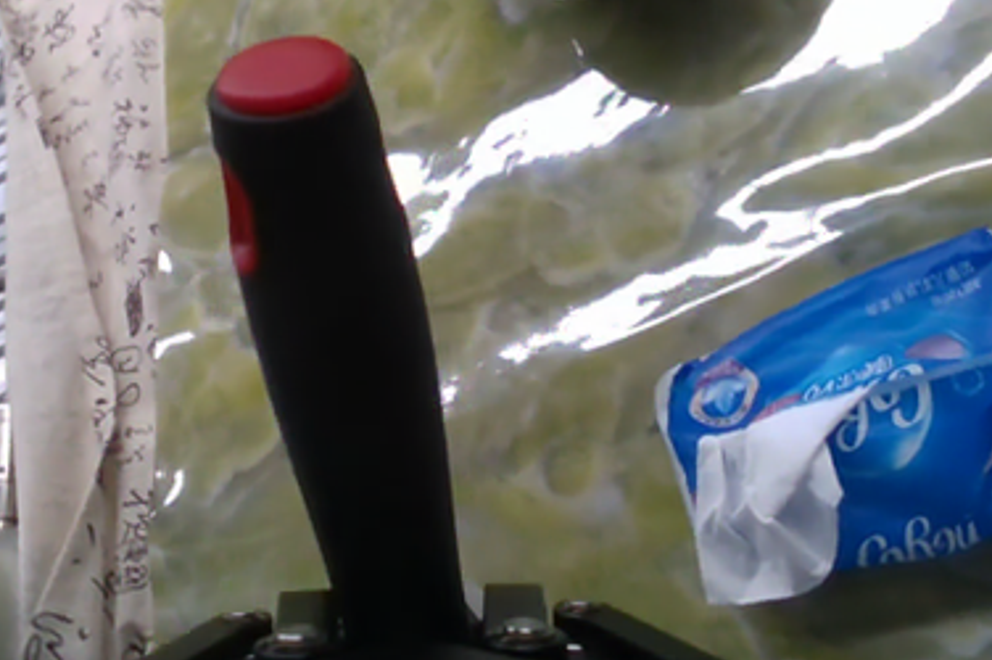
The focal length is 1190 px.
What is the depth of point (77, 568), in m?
0.682
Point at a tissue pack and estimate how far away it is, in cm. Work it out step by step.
Pixel: (882, 429)
Opposite edges: (813, 297), (923, 558)
Apparent size = √((923 − 813)² + (558 − 297)²) = 283 px
Physical size ≈ 10.5 cm
Distance = focal length × physical size / apparent size = 1190 × 10.5 / 283 = 44.2 cm
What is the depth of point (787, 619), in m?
0.473
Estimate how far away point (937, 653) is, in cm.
43.7
